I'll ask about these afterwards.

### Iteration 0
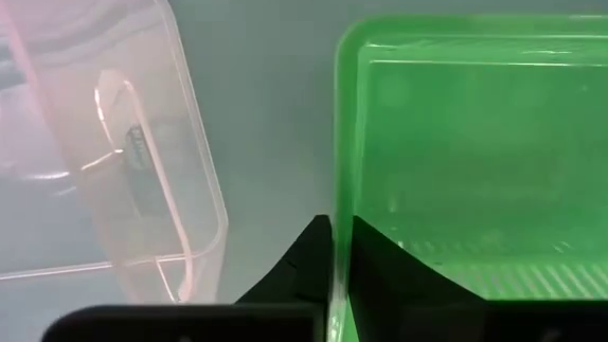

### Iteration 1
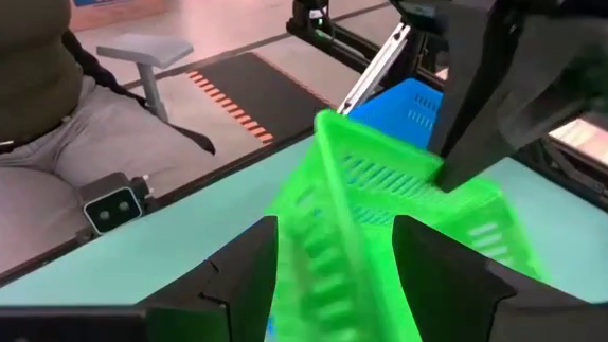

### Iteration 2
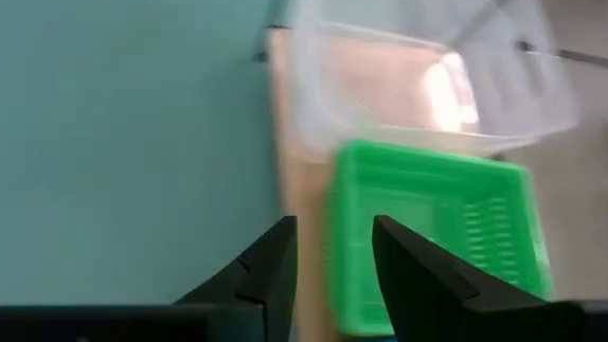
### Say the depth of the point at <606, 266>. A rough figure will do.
1599 millimetres

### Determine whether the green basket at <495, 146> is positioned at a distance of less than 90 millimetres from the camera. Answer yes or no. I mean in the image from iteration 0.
No

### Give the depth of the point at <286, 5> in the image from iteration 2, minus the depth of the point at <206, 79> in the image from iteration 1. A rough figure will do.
-1964 millimetres

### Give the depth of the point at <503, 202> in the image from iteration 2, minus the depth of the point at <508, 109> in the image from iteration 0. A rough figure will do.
144 millimetres

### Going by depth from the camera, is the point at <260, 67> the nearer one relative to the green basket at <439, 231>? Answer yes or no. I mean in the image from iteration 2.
No

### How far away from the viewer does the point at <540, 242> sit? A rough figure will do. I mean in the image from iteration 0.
144 millimetres

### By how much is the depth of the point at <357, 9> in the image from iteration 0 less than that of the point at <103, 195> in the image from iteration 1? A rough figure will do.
197 millimetres

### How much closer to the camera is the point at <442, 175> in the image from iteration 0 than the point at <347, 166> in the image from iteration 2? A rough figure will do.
89 millimetres

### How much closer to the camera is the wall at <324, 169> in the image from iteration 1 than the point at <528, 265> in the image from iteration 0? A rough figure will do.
38 millimetres

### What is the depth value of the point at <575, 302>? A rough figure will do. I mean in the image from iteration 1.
59 millimetres

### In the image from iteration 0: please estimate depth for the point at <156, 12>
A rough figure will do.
118 millimetres

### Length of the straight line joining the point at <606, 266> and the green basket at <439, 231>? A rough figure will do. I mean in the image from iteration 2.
1913 millimetres

